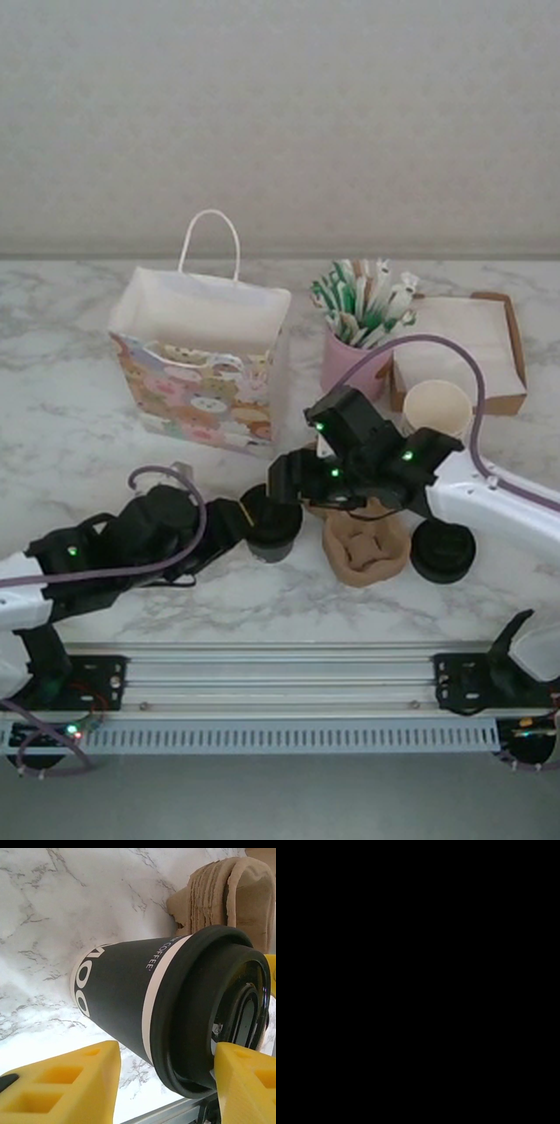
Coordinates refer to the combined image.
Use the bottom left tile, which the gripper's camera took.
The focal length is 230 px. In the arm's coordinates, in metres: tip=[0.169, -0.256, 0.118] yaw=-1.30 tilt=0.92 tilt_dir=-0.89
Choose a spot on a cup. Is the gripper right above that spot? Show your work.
Cup: pixel (155, 1006)
Where the gripper would land: (168, 1053)
Offset right in the picture ≈ -0.004 m
Offset up in the picture ≈ 0.021 m
Picture right, in the arm's axes = (cos(yaw), sin(yaw)) = (cos(-1.30), sin(-1.30)) = (0.267, -0.964)
Picture up, in the arm's axes = (-sin(yaw), cos(yaw)) = (0.964, 0.267)
Move = offset right × picture right + offset up × picture up = -0.004 × (0.267, -0.964) + 0.021 × (0.964, 0.267) = (0.019, 0.009) m
New position = tip + move = (0.169, -0.256) + (0.019, 0.009) = (0.188, -0.247) m
Length of the move = √(0.019² + 0.009²) = 0.021 m
Lined up (within 0.02 m)? 0.021 ≥ 0.02, so no
